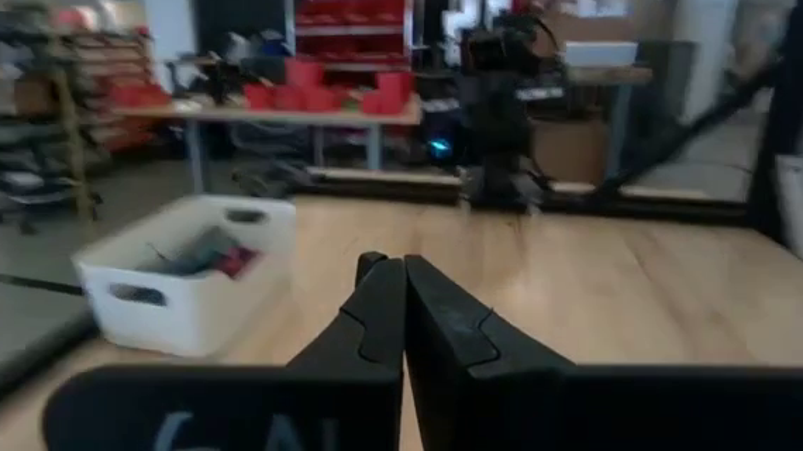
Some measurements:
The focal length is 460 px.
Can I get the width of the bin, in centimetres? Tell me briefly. Around 21.4 centimetres across.
